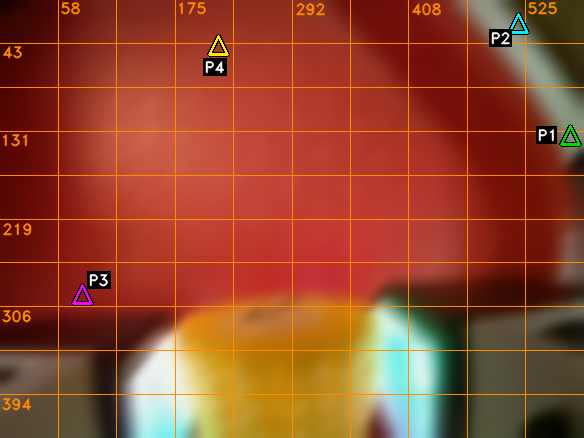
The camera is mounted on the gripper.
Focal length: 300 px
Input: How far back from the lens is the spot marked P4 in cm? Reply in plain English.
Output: 8.6 centimeters or so.
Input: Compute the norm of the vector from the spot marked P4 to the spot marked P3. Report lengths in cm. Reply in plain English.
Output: 8.1 centimeters or so.
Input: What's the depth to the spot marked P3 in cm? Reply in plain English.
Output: Its depth is about 8.1 centimeters.
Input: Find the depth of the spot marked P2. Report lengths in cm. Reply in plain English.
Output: Depth: 9.4 centimeters.
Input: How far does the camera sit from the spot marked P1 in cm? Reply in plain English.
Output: It's roughly 9.4 centimeters from the lens.
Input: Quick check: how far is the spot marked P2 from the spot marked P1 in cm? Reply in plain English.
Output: It comes to 4.4 centimeters.
